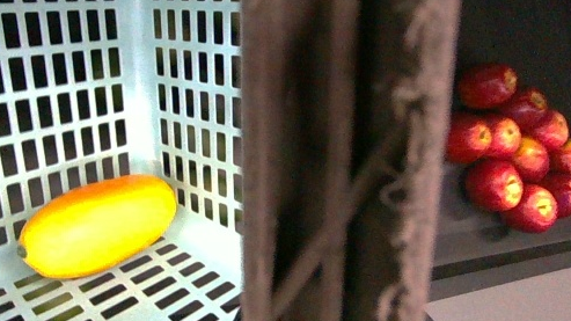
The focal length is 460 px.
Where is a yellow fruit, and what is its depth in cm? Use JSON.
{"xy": [96, 225], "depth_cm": 29.0}
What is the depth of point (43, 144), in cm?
30.7
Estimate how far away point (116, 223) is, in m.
0.298
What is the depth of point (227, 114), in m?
0.293
